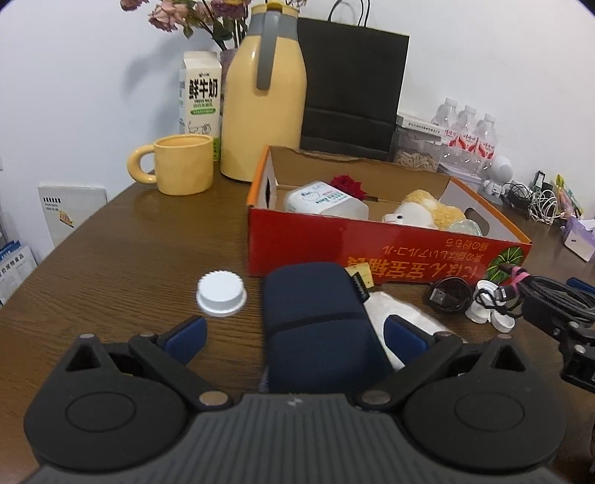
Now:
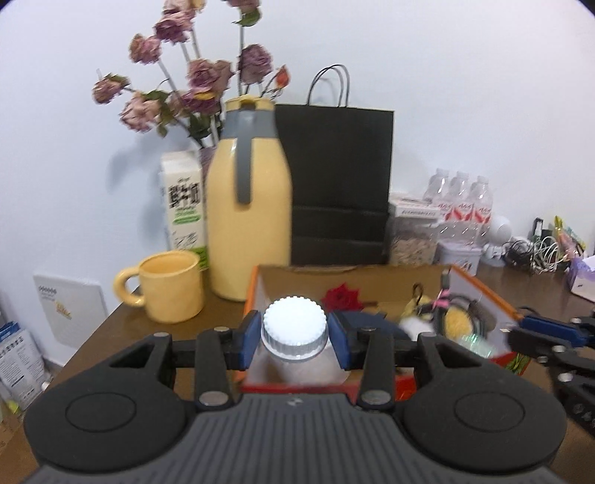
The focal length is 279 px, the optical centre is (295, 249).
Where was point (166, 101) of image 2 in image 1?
[193, 8]
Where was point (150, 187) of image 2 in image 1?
[168, 87]
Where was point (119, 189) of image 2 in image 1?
[135, 93]
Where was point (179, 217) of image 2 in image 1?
[195, 108]
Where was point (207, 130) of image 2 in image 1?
[231, 34]
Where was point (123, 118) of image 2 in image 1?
[152, 18]
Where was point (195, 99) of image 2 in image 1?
[223, 3]
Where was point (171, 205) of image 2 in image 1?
[190, 96]
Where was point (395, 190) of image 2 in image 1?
[403, 110]
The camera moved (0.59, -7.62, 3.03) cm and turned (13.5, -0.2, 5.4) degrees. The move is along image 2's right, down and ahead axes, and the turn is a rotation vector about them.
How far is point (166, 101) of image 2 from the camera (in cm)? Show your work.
In image 1: (193, 8)
Lens distortion: too large to triangulate
Depth by eye ≈ 46.1 cm
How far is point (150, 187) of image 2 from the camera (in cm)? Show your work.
In image 1: (168, 87)
Lens distortion: too large to triangulate
Depth by eye ≈ 63.9 cm
